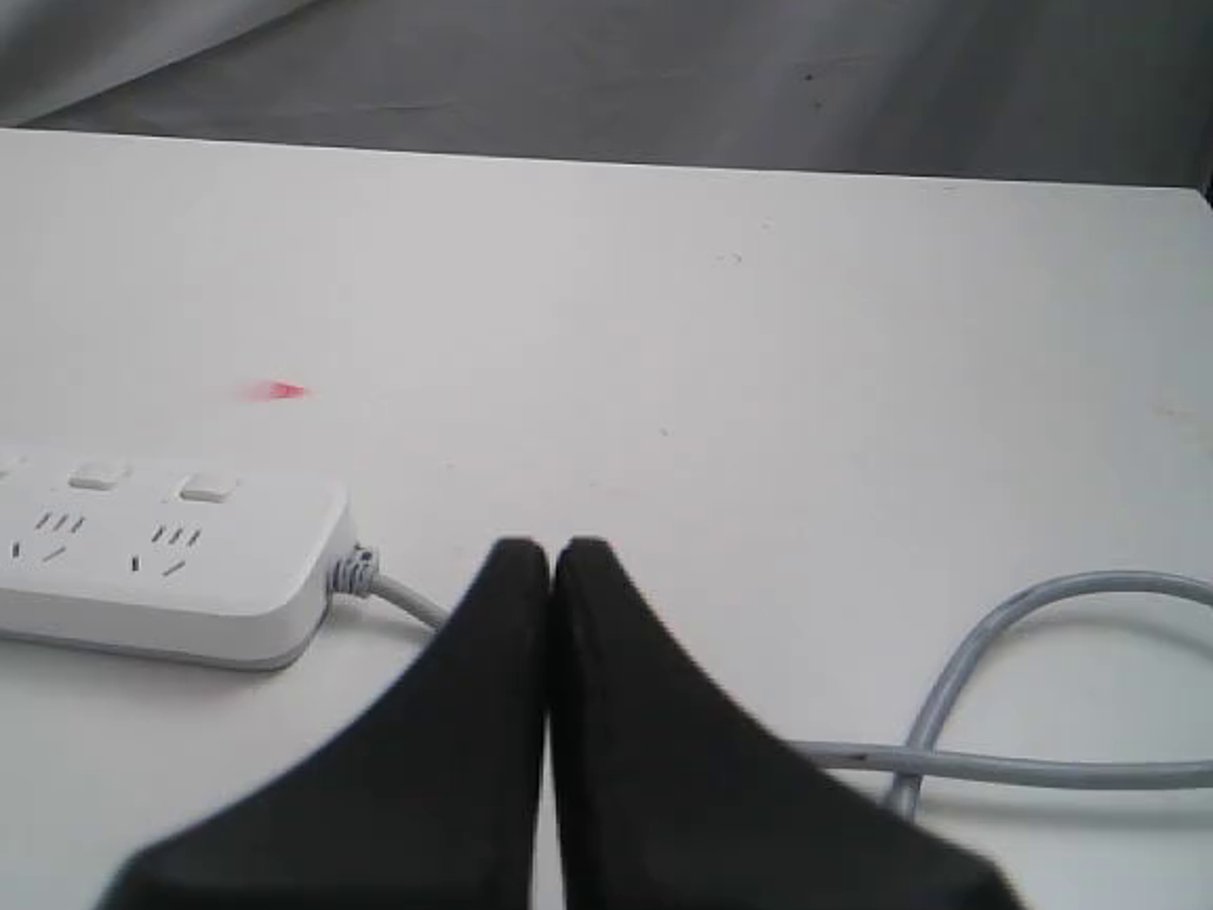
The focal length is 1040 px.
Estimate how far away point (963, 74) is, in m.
1.146
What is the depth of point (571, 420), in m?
0.452
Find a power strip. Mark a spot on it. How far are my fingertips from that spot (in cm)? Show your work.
Where the fingertips would meet: at (550, 667), depth ≈ 12.0 cm
Power strip: at (87, 552), depth ≈ 34.3 cm
Ahead = object depth − fingertip depth = 34.3 − 12.0 = 22.3 cm
Right of the fingertips ≈ -14.9 cm
Down from the fingertips ≈ 2.4 cm
Total distance = √(ahead² + right² + down²) = √(22.3² + (-14.9)² + 2.4²) = 26.9 cm
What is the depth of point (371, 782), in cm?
6.7
